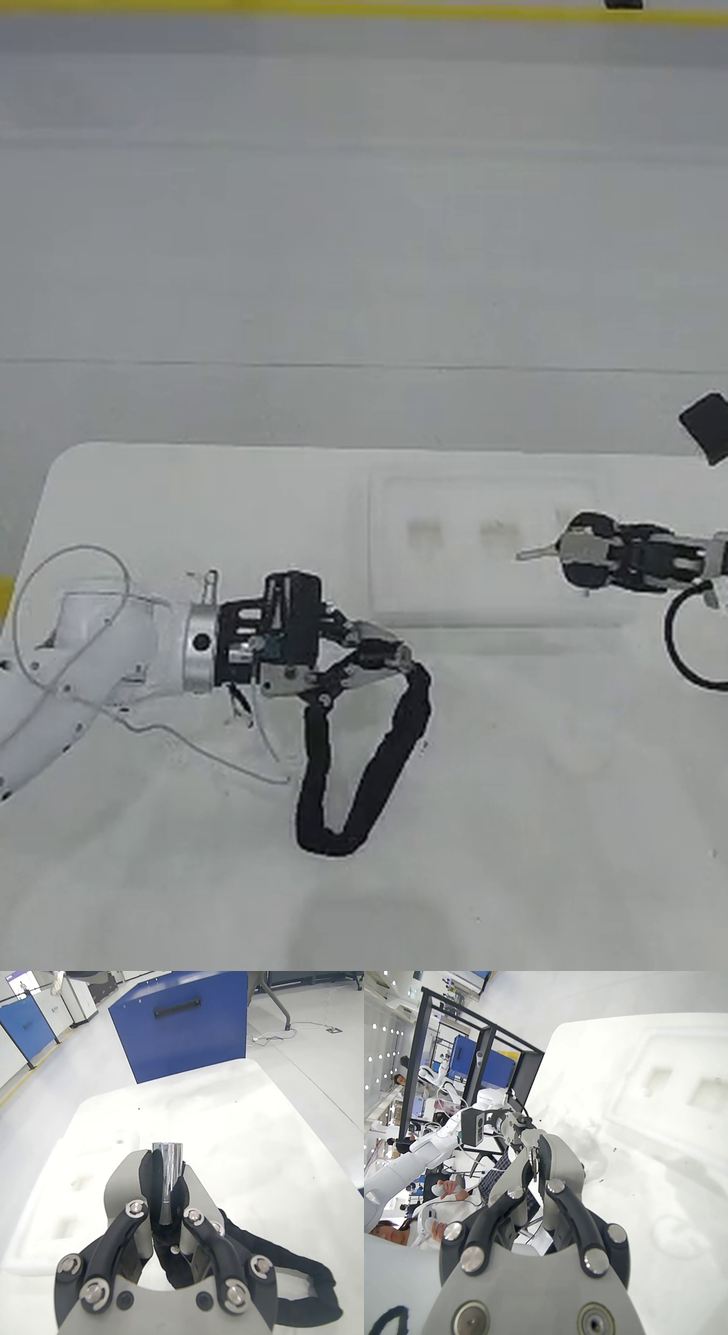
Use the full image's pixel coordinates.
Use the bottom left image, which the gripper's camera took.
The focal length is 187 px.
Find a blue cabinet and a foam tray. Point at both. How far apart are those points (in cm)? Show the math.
Blue cabinet: pixel (182, 1031), depth ≈ 57.1 cm
Foam tray: pixel (58, 1202), depth ≈ 34.9 cm
Difference across the image ≈ 56.0 cm
Depth difference = 57.1 - 34.9 = 22.2 cm
Straight-line distance = √(difference across the image² + depth difference²) = √(56.0² + 22.2²) = 60.2 cm
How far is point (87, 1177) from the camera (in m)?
0.372
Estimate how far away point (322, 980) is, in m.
2.961
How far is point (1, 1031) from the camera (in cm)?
291.0
